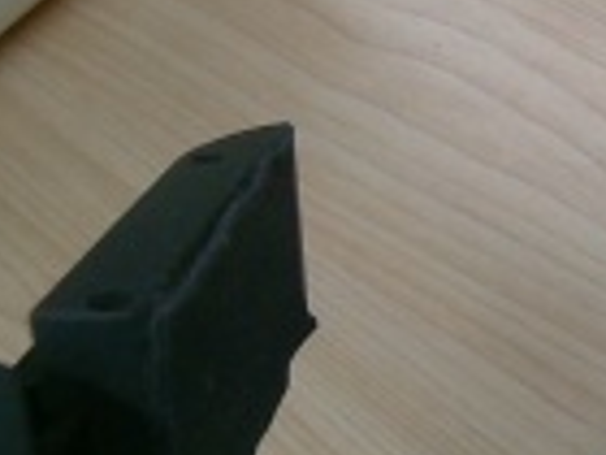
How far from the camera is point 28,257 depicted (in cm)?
26.4

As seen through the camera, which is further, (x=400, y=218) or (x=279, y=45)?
(x=279, y=45)

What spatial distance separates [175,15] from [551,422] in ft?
0.51

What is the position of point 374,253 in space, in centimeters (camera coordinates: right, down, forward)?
(1.9, 0.6, 24.5)

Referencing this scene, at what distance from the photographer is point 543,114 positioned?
9.78 inches

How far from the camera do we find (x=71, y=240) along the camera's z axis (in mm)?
263

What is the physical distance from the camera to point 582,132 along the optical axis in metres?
0.24

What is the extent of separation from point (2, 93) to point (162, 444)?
227mm

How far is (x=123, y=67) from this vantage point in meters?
0.28

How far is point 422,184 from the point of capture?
0.815 feet

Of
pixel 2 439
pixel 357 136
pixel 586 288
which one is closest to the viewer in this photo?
pixel 2 439

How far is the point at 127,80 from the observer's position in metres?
0.28

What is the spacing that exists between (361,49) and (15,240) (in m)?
0.10

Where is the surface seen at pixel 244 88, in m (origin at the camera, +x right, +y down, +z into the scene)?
(-0.015, -0.039, 0.268)

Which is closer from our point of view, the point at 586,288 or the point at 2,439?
the point at 2,439

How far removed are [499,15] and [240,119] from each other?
0.256ft

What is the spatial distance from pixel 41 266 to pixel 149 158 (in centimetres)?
3.7

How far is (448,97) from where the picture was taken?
25.6 centimetres

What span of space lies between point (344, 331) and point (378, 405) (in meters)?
0.02

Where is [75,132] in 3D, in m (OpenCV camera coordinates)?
(-0.059, -0.027, 0.274)

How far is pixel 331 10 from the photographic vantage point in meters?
0.27

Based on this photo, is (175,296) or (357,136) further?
(357,136)

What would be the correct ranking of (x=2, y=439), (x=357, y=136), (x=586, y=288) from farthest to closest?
(x=357, y=136), (x=586, y=288), (x=2, y=439)
